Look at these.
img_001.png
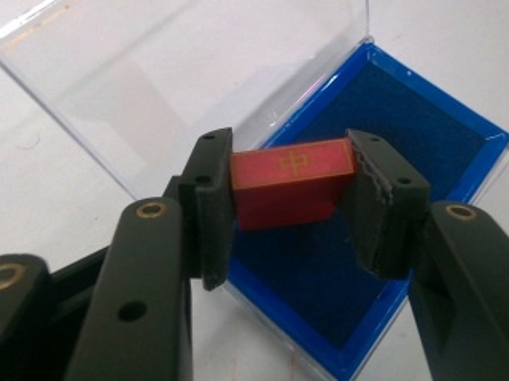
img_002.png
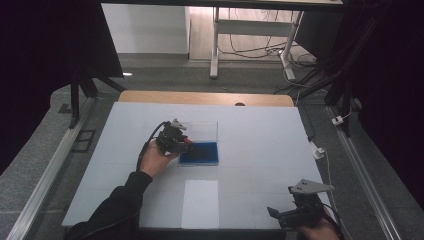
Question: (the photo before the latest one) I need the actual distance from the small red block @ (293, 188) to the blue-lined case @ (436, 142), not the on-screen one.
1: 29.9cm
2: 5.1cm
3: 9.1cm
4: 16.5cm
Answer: 3

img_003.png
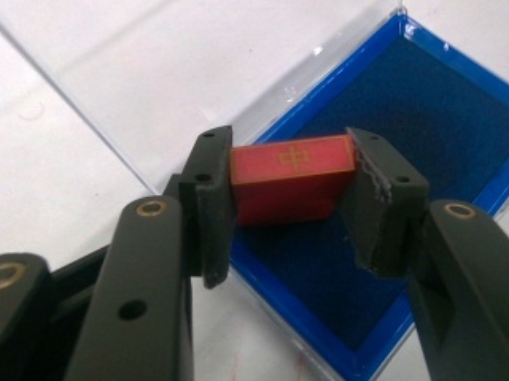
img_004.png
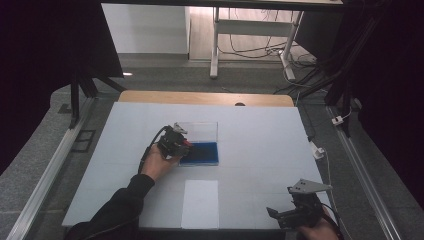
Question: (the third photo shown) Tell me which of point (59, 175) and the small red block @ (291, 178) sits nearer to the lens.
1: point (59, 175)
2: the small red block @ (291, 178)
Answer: 2

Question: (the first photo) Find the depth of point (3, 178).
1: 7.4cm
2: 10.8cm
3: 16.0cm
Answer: 3

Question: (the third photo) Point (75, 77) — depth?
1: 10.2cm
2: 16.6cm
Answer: 2

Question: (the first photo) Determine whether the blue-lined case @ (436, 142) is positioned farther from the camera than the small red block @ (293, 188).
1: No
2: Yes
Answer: 2

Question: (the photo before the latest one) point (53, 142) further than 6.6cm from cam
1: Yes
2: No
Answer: 1

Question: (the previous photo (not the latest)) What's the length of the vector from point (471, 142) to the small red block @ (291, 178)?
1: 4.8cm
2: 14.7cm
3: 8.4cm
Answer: 3

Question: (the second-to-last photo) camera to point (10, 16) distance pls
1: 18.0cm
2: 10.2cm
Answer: 1

